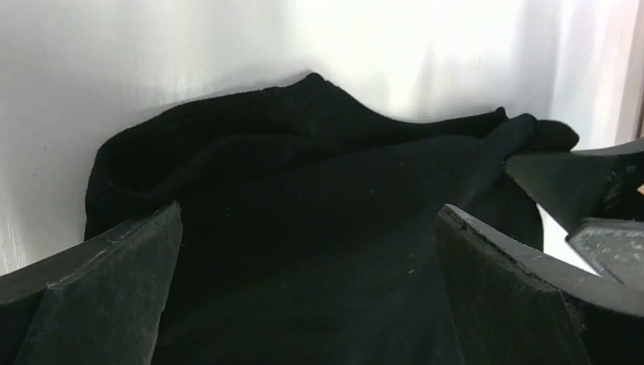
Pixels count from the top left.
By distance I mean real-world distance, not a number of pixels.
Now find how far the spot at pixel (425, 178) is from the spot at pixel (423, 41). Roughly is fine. 0.07 m
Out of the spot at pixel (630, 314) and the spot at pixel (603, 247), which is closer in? the spot at pixel (630, 314)
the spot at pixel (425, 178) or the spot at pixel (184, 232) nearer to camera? the spot at pixel (184, 232)
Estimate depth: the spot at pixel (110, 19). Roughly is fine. 0.13 m
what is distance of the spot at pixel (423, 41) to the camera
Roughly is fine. 0.23 m
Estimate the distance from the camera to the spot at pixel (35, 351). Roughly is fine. 0.07 m
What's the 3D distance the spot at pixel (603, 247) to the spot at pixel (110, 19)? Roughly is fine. 0.22 m
